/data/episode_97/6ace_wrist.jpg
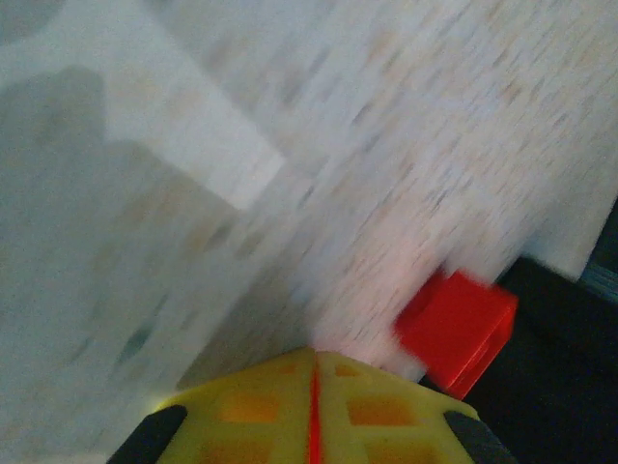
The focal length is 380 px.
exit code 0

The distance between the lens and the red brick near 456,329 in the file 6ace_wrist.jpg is 0.114 m.
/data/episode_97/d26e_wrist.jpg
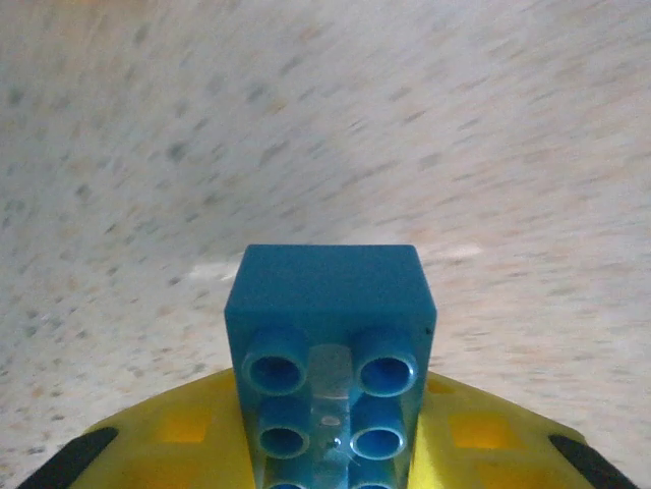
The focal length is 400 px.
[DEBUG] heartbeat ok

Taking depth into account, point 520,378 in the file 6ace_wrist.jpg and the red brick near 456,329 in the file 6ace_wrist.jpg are 0.090 m apart.
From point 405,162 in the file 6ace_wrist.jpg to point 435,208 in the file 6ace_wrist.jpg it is 0.027 m.
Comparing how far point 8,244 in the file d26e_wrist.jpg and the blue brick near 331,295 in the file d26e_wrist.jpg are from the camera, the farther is point 8,244 in the file d26e_wrist.jpg.
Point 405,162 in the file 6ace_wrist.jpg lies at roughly 0.078 m from the camera.
